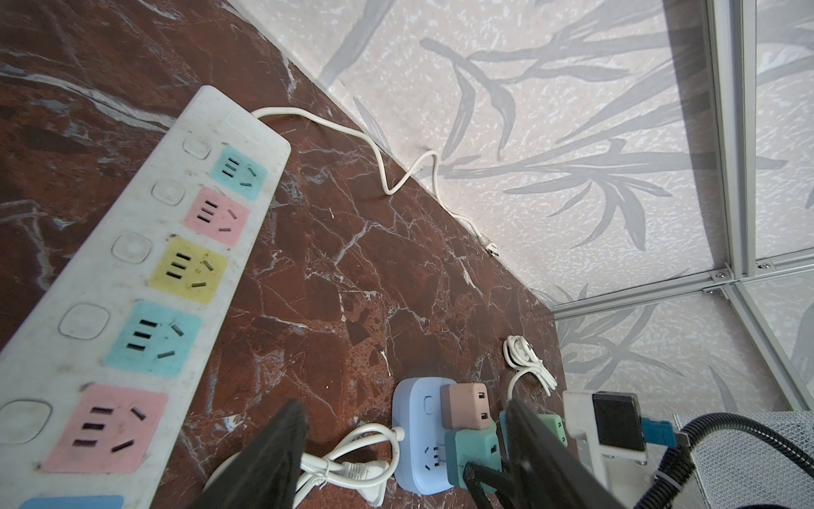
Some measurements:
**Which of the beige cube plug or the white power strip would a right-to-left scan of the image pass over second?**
the white power strip

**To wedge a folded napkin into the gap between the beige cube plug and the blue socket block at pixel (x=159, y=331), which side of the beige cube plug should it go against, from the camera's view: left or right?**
left

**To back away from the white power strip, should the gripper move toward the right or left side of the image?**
right

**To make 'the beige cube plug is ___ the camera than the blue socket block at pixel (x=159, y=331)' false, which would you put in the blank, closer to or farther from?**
closer to

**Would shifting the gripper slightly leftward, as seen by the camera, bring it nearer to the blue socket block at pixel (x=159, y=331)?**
yes

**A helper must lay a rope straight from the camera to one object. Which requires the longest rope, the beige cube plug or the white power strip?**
the beige cube plug

